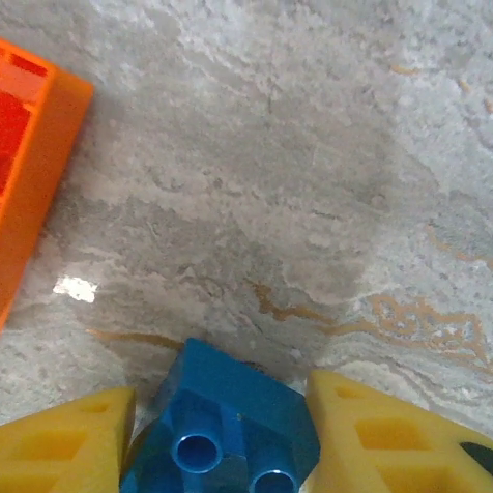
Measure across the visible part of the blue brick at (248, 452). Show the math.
Real size: about 3.0 cm
Opposite edges: (158, 417), (307, 475)
Size in the image = sqrt((307 - 158)^2 + (475 - 417)^2) = 160 px
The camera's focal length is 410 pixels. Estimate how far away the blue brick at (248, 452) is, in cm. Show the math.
Distance from the camera = focal length * real size / size in the image = 410 * 3.0 / 160 = 7.7 cm
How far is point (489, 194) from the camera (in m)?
0.085
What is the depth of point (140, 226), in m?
0.090
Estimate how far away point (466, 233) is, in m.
0.087
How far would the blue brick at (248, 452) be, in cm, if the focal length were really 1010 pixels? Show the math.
Distance from the camera = focal length * real size / size in the image = 1010 * 3.0 / 160 = 18.9 cm
